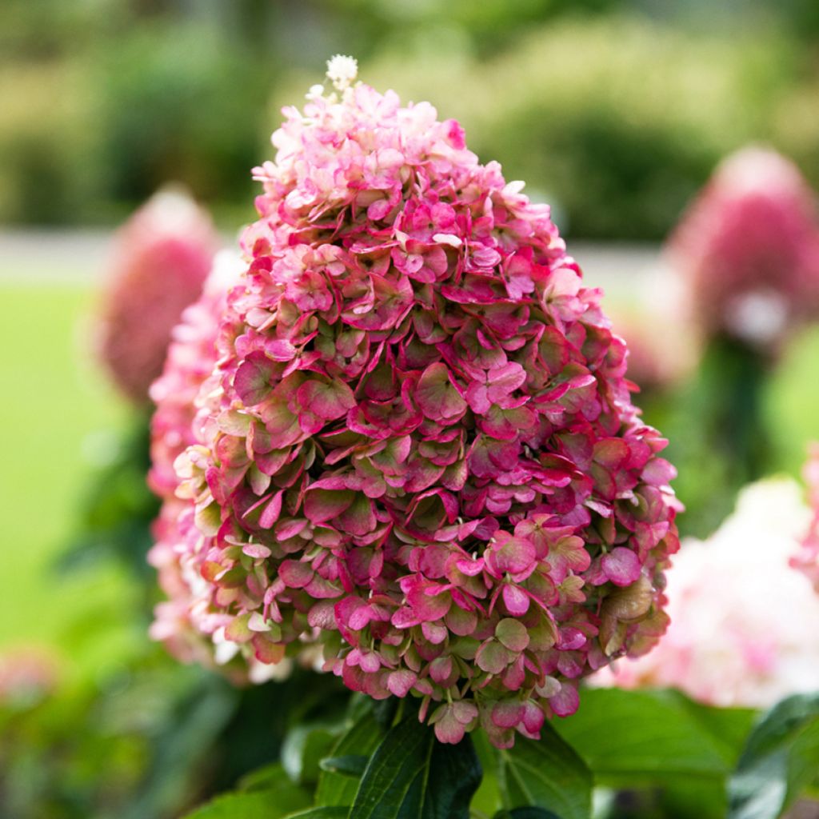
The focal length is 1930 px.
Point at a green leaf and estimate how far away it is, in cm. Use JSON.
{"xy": [653, 736], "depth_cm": 72.7}
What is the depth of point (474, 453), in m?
0.61
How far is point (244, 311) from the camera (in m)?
0.62
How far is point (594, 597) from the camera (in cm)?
62.7
